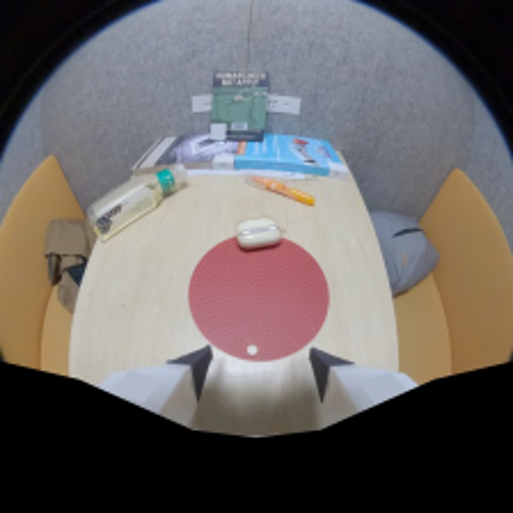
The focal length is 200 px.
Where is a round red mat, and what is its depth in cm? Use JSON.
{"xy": [259, 298], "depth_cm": 23.5}
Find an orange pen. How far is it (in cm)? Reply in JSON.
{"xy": [282, 191], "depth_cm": 34.4}
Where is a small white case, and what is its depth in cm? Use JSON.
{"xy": [257, 234], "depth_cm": 26.0}
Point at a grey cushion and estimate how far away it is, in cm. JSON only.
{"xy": [404, 248], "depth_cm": 46.0}
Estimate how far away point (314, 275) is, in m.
0.256
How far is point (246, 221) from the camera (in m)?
0.271
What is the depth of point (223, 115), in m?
0.402
